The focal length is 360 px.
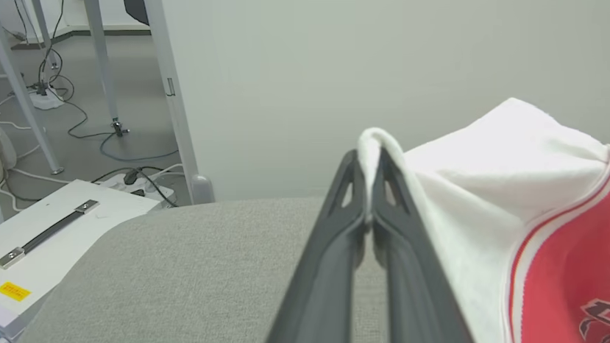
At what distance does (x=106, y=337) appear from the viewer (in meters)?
0.343

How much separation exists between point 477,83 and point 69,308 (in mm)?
613

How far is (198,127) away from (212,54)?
0.468ft

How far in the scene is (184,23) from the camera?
567mm

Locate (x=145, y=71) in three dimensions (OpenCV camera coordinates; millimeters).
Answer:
(-824, -525, 1932)

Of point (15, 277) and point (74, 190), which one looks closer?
point (15, 277)

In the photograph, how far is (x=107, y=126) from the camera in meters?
1.389

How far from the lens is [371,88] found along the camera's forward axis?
0.592 m

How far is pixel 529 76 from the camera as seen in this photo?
0.547 m

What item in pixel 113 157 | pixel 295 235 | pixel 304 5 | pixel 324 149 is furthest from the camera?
pixel 113 157

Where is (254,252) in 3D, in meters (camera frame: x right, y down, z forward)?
(-0.053, 0.086, 0.404)

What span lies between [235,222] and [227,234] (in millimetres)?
23

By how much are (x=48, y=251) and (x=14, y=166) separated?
670 millimetres

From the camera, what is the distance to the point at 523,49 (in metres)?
0.523

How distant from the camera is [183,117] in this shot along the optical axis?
0.664 meters

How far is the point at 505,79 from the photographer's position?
555 millimetres

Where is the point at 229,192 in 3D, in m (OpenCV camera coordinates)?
(-0.149, 0.040, 0.750)

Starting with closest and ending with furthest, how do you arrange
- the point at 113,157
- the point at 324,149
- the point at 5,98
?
the point at 324,149
the point at 113,157
the point at 5,98

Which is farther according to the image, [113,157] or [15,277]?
[113,157]

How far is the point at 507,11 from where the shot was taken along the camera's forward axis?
495mm

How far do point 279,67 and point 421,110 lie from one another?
25.4 cm

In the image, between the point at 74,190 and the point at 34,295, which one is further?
the point at 74,190

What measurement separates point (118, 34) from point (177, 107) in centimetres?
220.5
